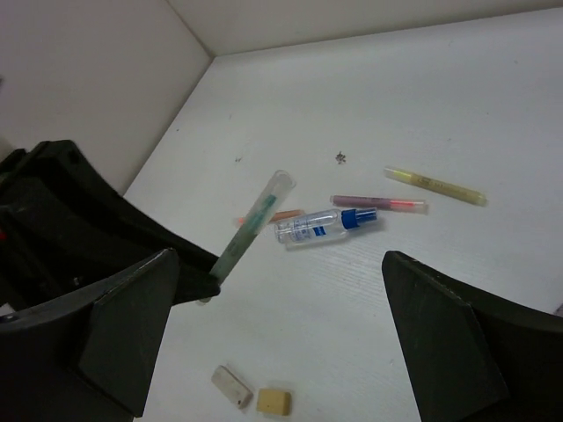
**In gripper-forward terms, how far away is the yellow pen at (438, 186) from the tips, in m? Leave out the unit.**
0.190

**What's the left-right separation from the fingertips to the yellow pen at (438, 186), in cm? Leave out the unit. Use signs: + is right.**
17.6

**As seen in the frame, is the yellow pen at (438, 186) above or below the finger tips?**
above

